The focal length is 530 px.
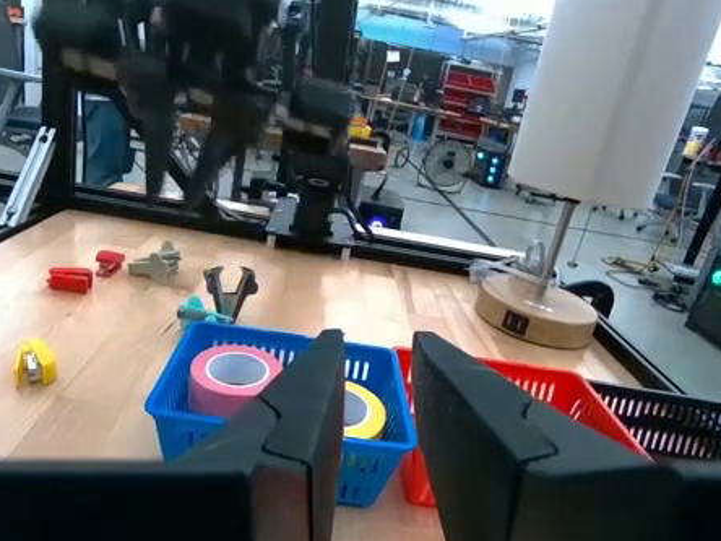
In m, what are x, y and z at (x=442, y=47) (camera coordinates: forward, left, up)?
(4.094, -0.629, 1.720)

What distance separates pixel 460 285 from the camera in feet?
2.44

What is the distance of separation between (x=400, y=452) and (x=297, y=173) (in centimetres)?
49.6

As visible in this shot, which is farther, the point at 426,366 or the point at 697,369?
the point at 697,369

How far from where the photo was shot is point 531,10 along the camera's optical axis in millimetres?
4033

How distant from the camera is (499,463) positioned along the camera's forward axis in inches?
2.62

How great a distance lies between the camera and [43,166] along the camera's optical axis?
25.93 inches

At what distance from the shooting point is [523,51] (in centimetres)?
416.0

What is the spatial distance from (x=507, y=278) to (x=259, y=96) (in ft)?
1.53

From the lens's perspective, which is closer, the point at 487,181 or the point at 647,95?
the point at 647,95

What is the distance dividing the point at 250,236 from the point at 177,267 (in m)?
0.16

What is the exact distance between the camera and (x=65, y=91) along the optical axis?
664 millimetres

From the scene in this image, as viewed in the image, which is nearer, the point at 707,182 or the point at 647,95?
the point at 647,95

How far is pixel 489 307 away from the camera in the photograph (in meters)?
0.63

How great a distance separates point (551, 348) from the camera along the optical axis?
1.972 feet

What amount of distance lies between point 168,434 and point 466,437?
247 millimetres

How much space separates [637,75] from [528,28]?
13.342ft

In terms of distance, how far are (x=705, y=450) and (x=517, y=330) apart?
0.21m

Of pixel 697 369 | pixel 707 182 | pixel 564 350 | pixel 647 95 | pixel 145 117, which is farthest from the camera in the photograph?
pixel 707 182

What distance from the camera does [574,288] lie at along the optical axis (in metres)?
0.73

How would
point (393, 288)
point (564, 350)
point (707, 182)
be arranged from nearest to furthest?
point (564, 350) → point (393, 288) → point (707, 182)

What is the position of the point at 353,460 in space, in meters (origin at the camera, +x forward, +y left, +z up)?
(0.295, 0.004, -0.106)

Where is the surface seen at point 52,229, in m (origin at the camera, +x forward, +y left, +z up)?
(0.632, 0.382, 0.051)
